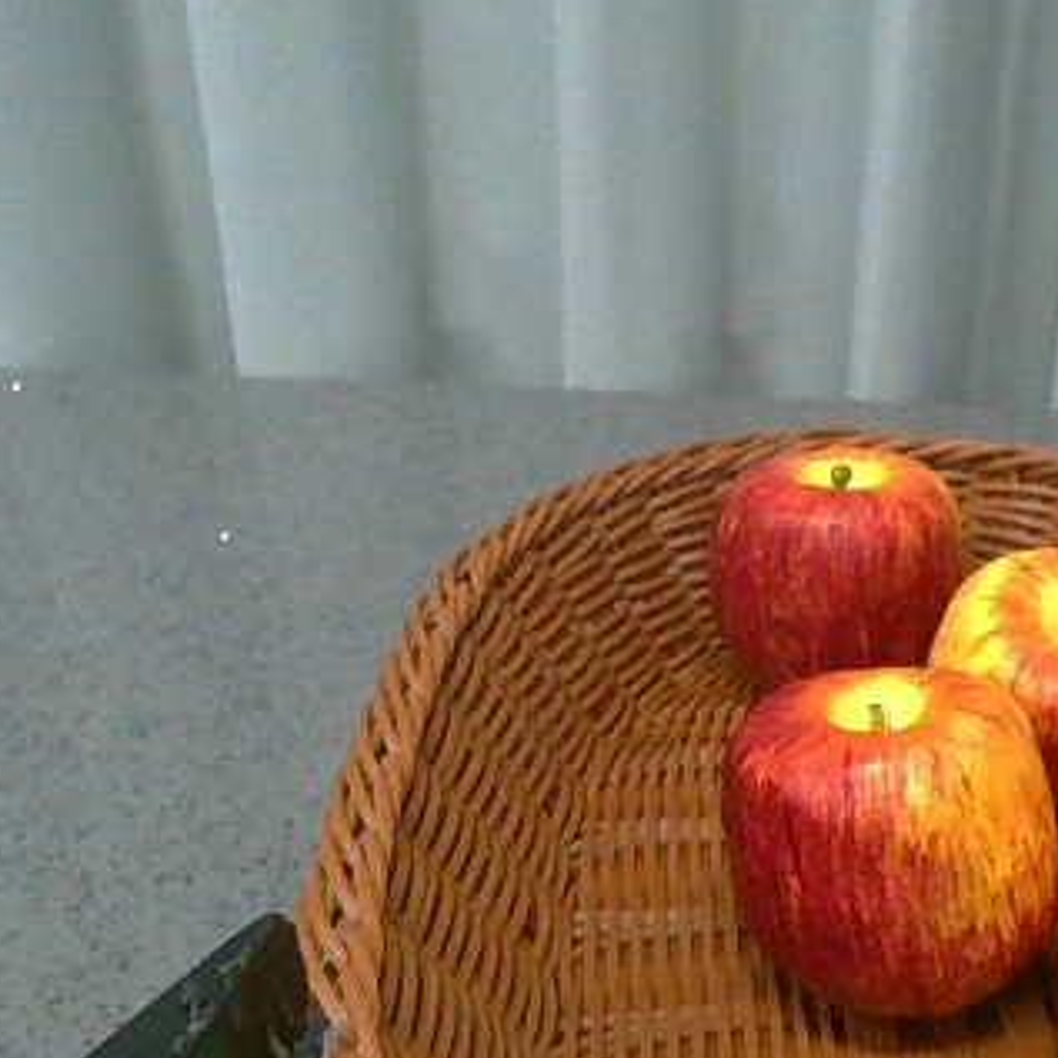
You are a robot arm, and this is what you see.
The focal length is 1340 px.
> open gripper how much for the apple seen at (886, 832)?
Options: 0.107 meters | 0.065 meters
0.065 meters
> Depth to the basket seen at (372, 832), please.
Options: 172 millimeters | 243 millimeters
243 millimeters
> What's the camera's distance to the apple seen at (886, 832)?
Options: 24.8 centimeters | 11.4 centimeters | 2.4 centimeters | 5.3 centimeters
24.8 centimeters
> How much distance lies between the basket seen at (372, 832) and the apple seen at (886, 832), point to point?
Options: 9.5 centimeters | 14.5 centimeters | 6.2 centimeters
9.5 centimeters
